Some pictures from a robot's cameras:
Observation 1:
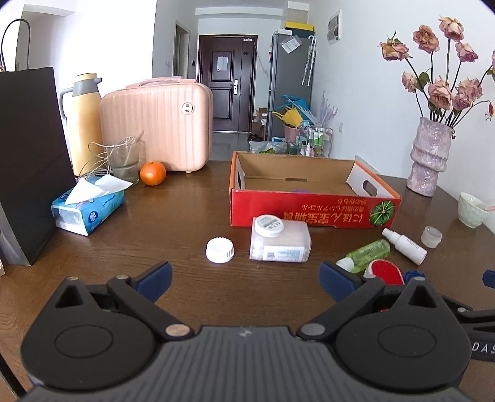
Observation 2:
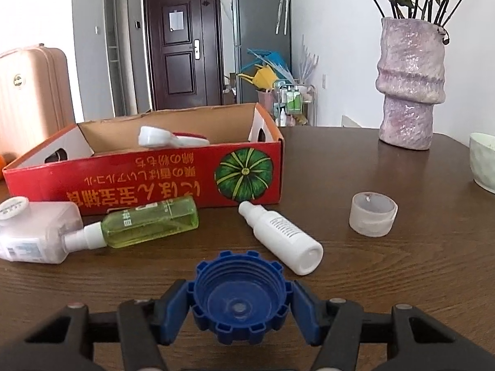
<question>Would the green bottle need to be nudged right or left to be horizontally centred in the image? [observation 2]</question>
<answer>right</answer>
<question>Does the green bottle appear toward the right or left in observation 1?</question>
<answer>right</answer>
